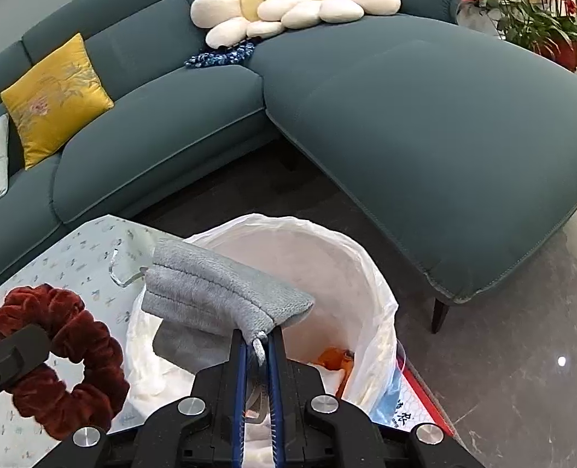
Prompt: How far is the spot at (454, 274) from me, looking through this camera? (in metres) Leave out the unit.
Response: 0.425

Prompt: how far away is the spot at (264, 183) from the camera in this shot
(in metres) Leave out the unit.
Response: 1.181

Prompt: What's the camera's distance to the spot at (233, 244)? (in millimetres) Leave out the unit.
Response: 378

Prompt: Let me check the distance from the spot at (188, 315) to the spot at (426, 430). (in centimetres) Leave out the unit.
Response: 9.9

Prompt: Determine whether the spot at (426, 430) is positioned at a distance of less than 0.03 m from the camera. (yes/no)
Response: no

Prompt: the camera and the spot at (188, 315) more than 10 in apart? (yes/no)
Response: no

